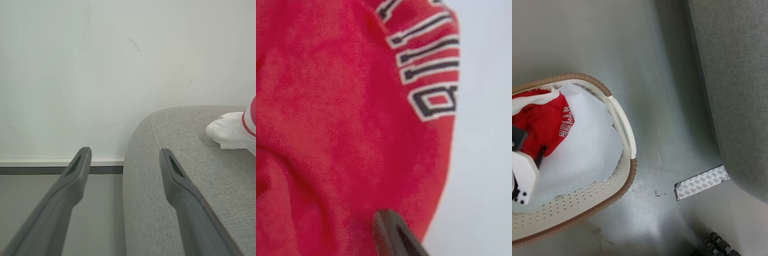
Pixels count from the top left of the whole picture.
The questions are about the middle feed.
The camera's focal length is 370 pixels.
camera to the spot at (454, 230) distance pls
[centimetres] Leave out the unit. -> 14.6
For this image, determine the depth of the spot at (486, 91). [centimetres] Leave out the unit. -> 15.2
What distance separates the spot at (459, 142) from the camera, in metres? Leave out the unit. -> 0.148
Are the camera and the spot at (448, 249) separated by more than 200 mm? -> Nope.
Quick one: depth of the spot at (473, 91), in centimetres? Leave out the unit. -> 15.0
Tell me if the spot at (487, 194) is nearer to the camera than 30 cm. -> Yep.
